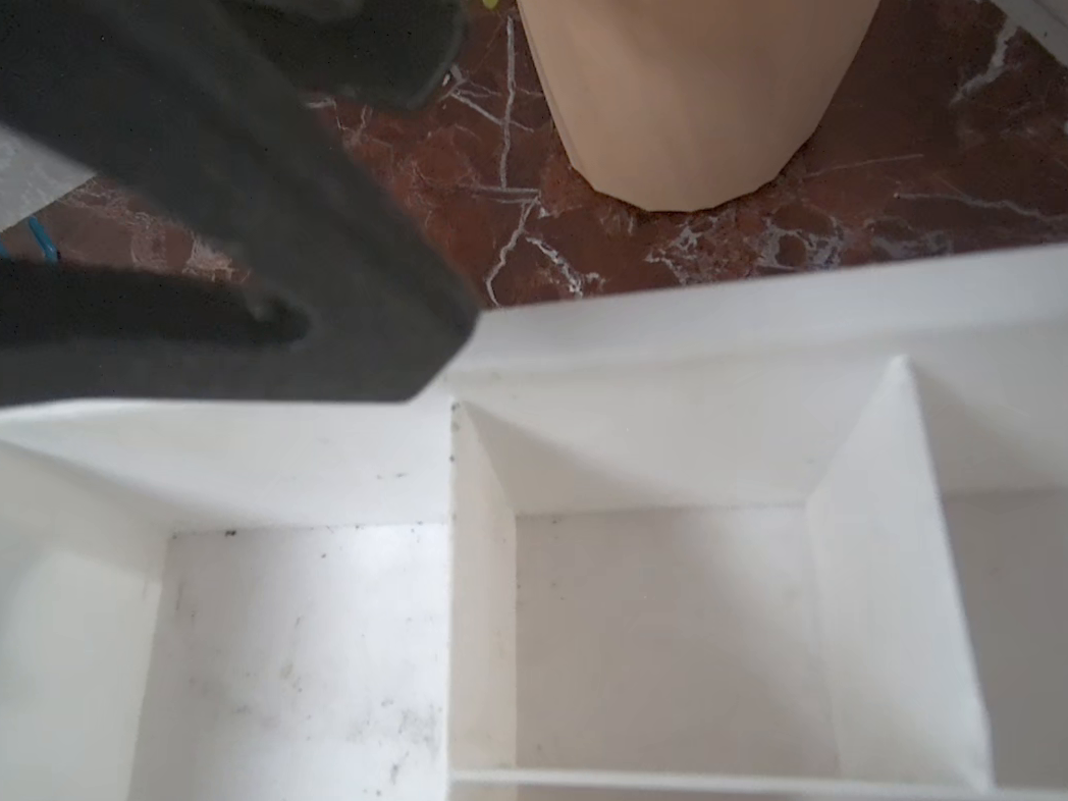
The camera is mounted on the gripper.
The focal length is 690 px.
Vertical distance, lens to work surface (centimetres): 35
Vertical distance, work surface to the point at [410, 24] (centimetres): 29
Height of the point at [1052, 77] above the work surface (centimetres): 0
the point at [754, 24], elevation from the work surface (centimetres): 12
